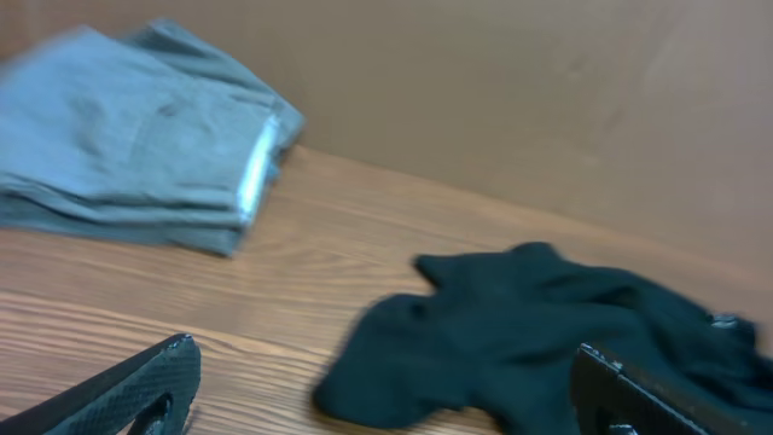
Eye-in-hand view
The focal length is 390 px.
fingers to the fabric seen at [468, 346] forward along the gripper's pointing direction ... 14.8 cm
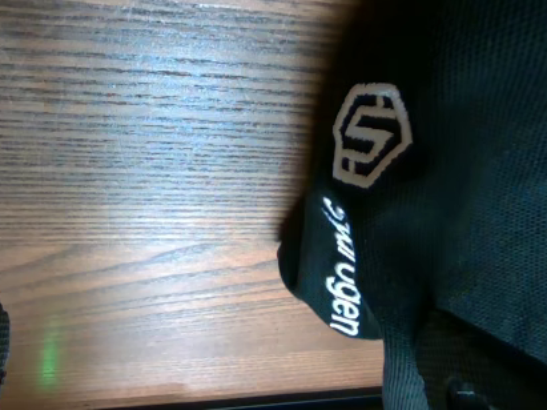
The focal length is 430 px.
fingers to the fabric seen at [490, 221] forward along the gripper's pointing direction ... 1.0 cm
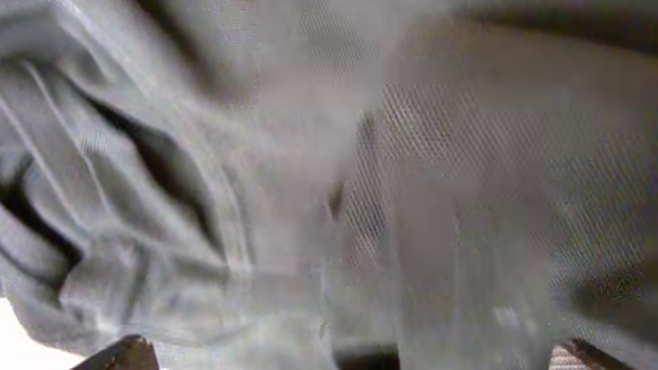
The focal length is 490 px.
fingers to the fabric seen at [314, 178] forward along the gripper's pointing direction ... 7.1 cm
